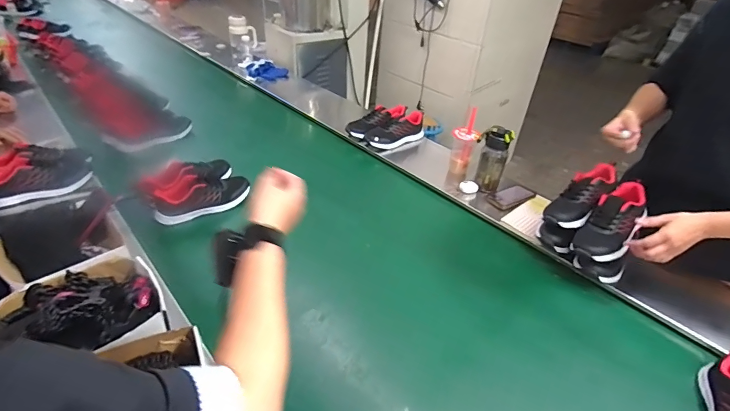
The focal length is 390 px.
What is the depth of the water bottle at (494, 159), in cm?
115.2
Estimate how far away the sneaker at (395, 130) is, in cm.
140.6
